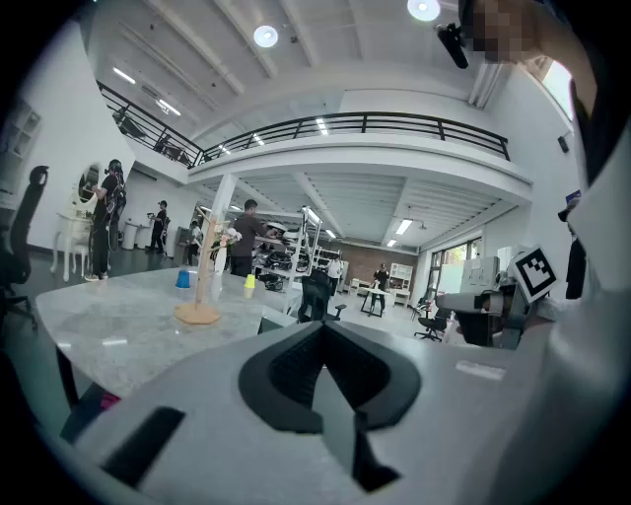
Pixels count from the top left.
* **pixel column 216, row 306 vs pixel column 320, row 123 nearer camera:** pixel column 216, row 306
* **pixel column 243, row 146 camera distance:** 3.12 m
* **estimated depth of pixel column 301, row 192:** 3.77 m
